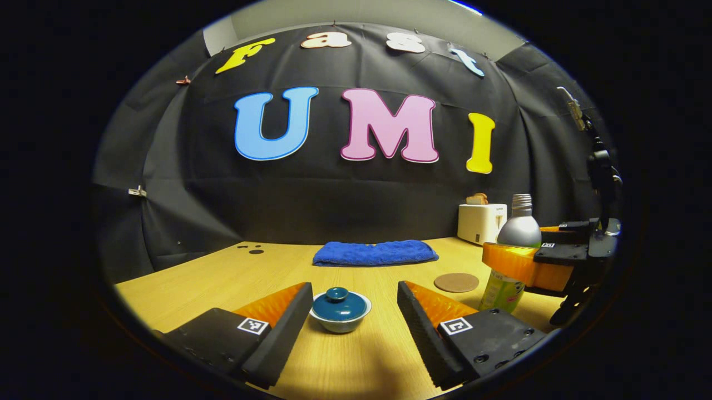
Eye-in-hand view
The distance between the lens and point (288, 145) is 0.56 m.
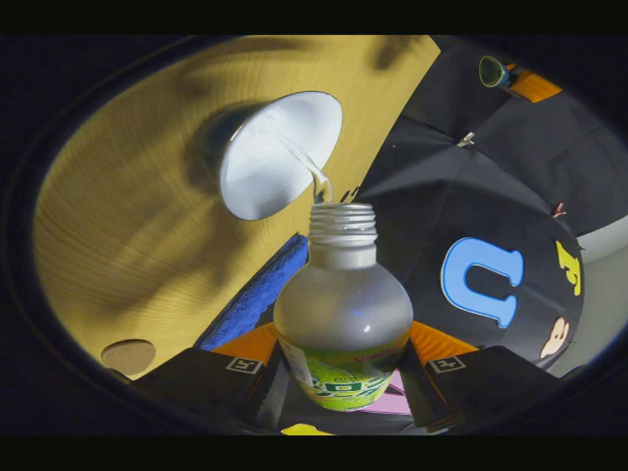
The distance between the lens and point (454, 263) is 0.41 m.
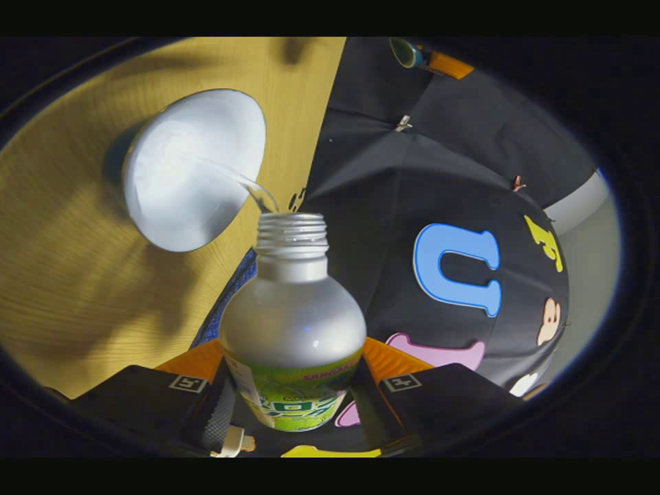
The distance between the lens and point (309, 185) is 0.59 m.
